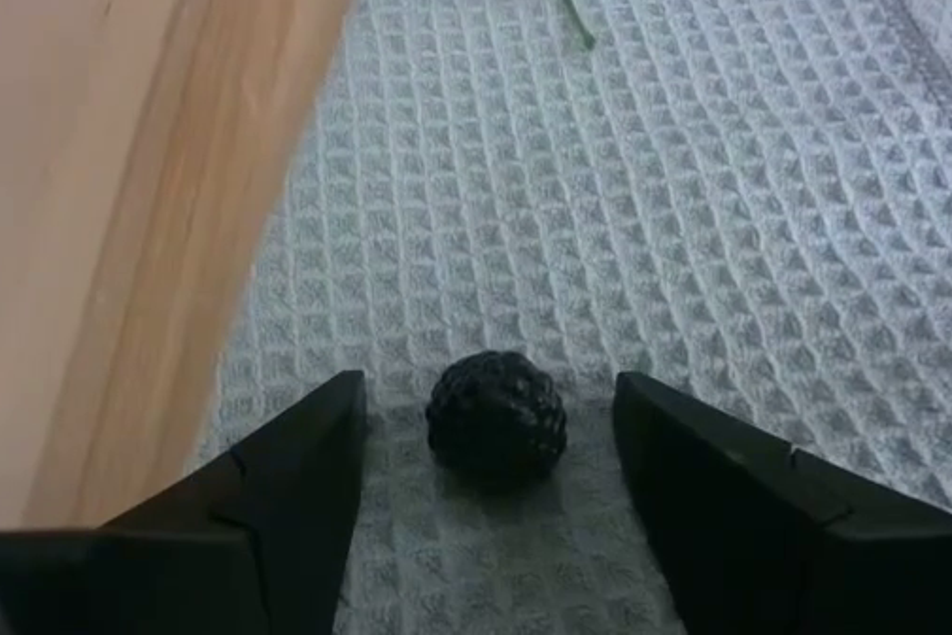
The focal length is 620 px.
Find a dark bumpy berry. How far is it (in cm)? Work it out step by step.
Pixel: (495, 414)
Endpoints: (427, 419), (565, 419)
Apparent span = 565 - 427 = 138 px
Physical span ≈ 2.1 cm
Distance = focal length * physical span / apparent span = 620 * 2.1 / 138 = 9.4 cm
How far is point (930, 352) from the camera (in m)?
0.106
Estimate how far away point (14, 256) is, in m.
0.134
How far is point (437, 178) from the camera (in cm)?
12.7
